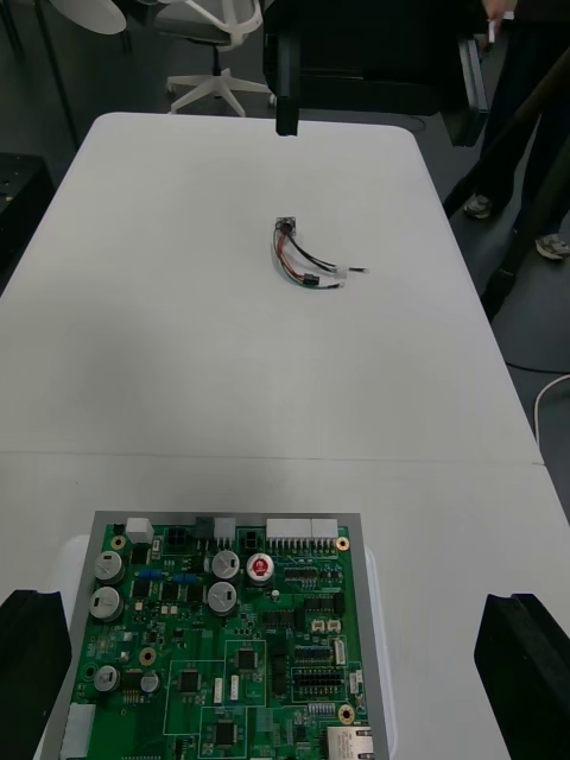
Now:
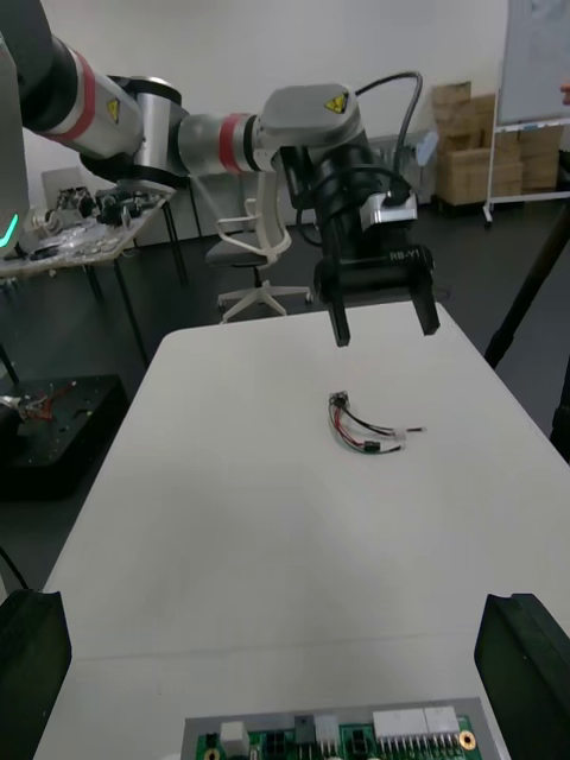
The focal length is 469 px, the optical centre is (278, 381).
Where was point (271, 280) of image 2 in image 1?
[232, 70]
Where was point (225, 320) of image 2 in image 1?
[173, 110]
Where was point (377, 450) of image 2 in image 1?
[315, 285]
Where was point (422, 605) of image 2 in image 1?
[329, 433]
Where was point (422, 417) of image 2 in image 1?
[367, 258]
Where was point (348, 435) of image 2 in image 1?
[289, 265]
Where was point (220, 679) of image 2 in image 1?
[135, 477]
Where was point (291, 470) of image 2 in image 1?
[225, 293]
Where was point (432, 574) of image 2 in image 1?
[344, 407]
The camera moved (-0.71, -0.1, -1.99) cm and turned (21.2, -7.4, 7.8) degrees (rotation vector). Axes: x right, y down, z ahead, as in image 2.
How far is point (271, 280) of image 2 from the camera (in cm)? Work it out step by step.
In image 1: (232, 70)
Lens distortion: small
Without the rotation = (232, 70) rotated by (-21.2, 7.4, -7.8) degrees = (271, 283)
Disparity in y = 283 - 280 = 3 px, too small to triangulate
Depth by eye ≈ 391.6 cm
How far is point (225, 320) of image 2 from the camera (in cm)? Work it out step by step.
In image 1: (173, 110)
Lens distortion: small
Without the rotation = (173, 110) rotated by (-21.2, 7.4, -7.8) degrees = (224, 321)
Disparity in x = 224 - 225 = -1 px, too small to triangulate
Depth by eye ≈ 327.5 cm
